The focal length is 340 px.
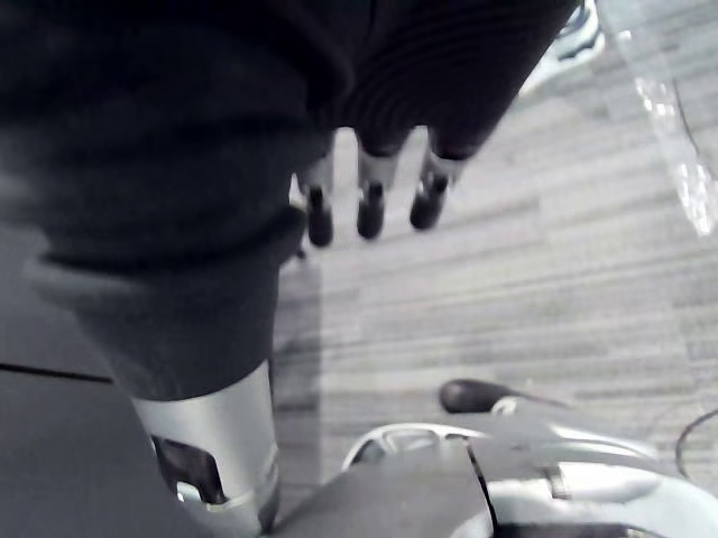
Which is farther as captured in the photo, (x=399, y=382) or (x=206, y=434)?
(x=399, y=382)

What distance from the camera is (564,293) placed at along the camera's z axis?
50.3 cm

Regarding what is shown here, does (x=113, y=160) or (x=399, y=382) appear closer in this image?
(x=113, y=160)

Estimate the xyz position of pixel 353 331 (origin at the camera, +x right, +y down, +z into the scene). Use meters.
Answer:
(0.006, 0.092, 0.625)

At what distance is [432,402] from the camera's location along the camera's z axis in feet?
1.753

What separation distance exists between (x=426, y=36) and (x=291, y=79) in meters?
0.026

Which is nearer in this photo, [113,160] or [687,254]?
[113,160]

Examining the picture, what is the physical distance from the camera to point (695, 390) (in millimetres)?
414

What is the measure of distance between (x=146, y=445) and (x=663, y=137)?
77.1 centimetres

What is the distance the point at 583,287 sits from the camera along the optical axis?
495 mm

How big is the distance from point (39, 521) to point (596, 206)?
2.343ft

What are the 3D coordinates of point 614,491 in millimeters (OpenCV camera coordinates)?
(71, 57, 91)

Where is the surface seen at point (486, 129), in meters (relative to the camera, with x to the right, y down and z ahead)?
(0.035, -0.039, 0.088)

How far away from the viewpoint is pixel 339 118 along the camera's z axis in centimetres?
7.0

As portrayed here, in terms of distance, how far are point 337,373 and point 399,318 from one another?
152 mm

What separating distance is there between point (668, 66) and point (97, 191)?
78.4 centimetres

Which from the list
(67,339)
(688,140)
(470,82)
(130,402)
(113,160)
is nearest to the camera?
(113,160)

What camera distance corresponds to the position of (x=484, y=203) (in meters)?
0.588

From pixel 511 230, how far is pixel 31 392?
23.93 inches

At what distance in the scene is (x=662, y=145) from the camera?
49.7 centimetres

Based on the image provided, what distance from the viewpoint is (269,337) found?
80 mm

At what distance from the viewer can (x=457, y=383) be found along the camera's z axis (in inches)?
20.42

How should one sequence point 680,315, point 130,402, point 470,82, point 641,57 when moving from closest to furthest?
point 470,82 → point 130,402 → point 680,315 → point 641,57
